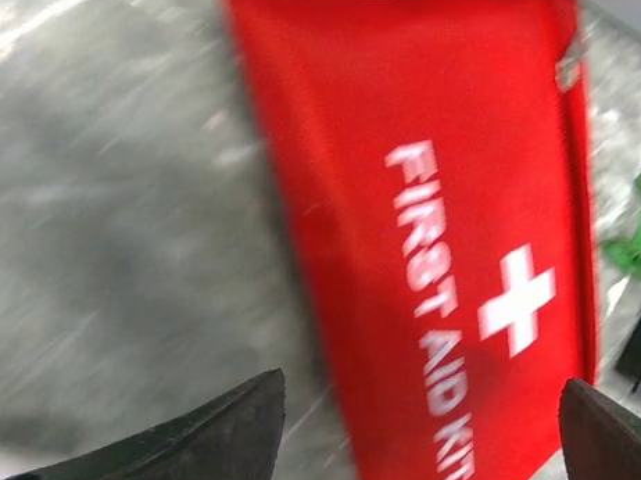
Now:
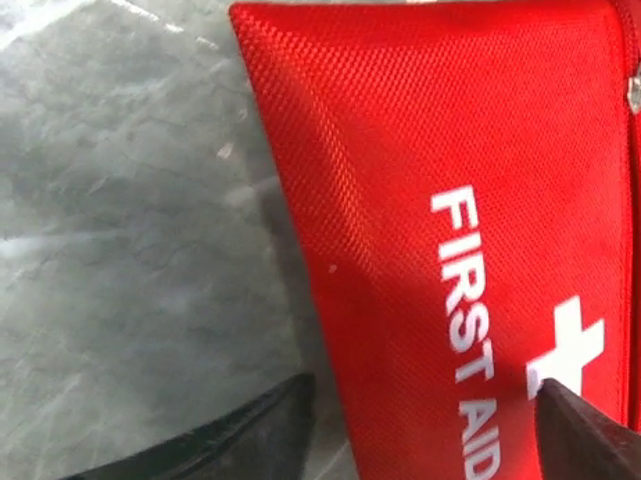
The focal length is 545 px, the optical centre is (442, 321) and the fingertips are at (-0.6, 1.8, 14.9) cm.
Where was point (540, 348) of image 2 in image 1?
[494, 290]
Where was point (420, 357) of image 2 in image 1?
[385, 296]
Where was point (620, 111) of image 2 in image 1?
[553, 88]
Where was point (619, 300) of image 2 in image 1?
[564, 252]
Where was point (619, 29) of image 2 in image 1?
[548, 21]
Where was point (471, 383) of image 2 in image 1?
[431, 318]
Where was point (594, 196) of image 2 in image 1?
[535, 159]
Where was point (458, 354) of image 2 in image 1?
[417, 291]
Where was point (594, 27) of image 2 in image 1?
[527, 18]
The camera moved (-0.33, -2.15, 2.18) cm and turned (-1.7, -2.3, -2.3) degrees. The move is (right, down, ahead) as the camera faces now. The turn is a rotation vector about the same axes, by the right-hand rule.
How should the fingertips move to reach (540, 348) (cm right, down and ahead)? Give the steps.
Same point in image 1: (494, 290)
Lens distortion: small
Corrected for the turn = (494, 290) rotated by (1.7, 2.3, 2.3) degrees = (518, 276)
Shift in y = 276 - 348 = -72 px
Pixels from centre = 276 - 321 = -45 px
Depth = (focal length * move down - pixels from centre * move ahead) / shift = (545 * (-2.15) - (-45) * 2.18) / (-72) = (-1171.75 - (-98.1)) / (-72) = -1073.65 / (-72) = 14.9 cm
Right of the camera = (x - centre x) * depth / focal length = (540 - 442) * 14.9 / 545 = 2.7 cm
Down from the camera = (y - centre y) * depth / focal length = (348 - 321) * 14.9 / 545 = 0.7 cm
Offset = (right, down, depth) - fingertips = (2.7, 0.7, 14.9) - (-0.6, 1.8, 14.9) = (3.3, -1.1, 0.0) cm
Between the fingers? maybe
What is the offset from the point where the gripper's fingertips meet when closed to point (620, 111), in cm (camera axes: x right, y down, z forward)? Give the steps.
Same point in image 1: (553, 88)
Lens distortion: small
Corrected for the turn = (553, 88) rotated by (1.7, 2.3, 2.3) degrees = (587, 72)
Shift in y = 72 - 111 = -39 px
Pixels from centre = 72 - 321 = -249 px
Depth = (focal length * move down - pixels from centre * move ahead) / shift = (545 * (-2.15) - (-249) * 2.18) / (-39) = (-1171.75 - (-542.82)) / (-39) = -628.93 / (-39) = 16.1 cm
Right of the camera = (x - centre x) * depth / focal length = (620 - 442) * 16.1 / 545 = 5.3 cm
Down from the camera = (y - centre y) * depth / focal length = (111 - 321) * 16.1 / 545 = -6.2 cm
Offset = (right, down, depth) - fingertips = (5.3, -6.2, 16.1) - (-0.6, 1.8, 14.9) = (5.9, -8.0, 1.2) cm
Between the fingers? no
